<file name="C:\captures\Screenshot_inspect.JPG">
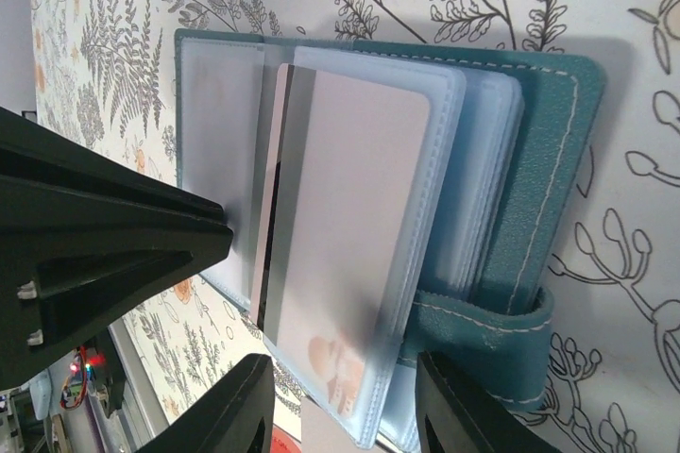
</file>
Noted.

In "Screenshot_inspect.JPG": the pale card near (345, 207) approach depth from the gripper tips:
1.9 centimetres
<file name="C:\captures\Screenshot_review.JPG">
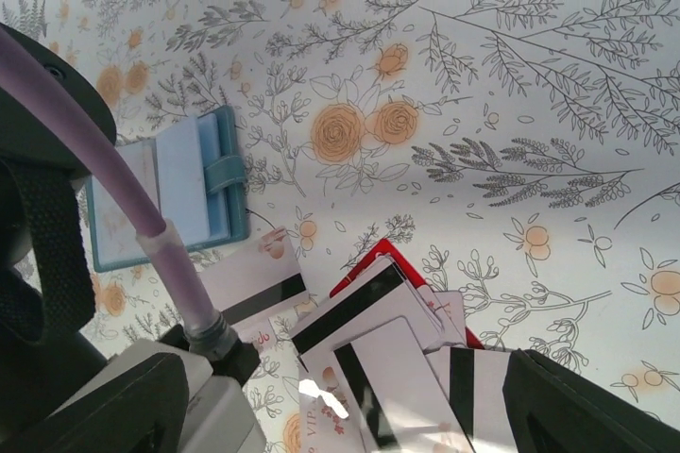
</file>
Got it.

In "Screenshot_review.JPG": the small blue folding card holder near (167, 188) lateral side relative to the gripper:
left
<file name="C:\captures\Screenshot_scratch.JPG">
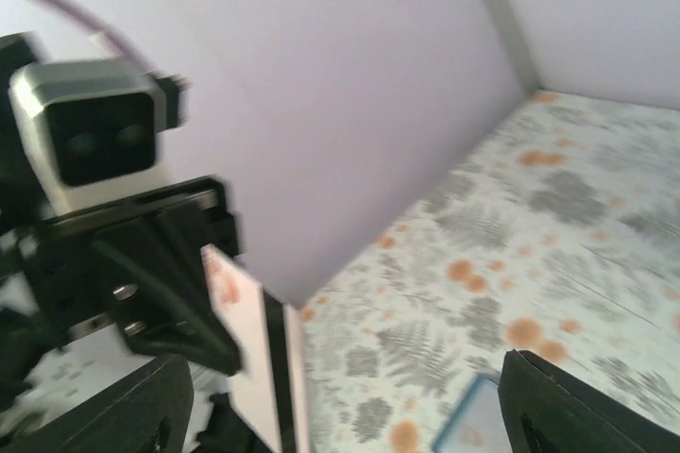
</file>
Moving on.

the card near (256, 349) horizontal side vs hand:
left
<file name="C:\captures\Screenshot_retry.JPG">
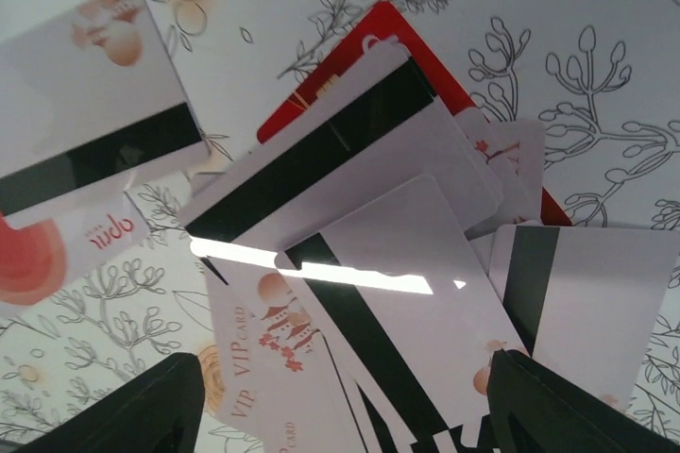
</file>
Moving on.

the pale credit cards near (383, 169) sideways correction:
0.9 centimetres to the right
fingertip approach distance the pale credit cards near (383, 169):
4.4 centimetres
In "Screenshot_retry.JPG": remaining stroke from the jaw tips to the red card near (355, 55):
5.1 centimetres
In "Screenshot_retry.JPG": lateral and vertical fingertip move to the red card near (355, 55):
0.1 centimetres to the right and 6.7 centimetres up
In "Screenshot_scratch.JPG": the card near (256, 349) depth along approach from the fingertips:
3.4 centimetres
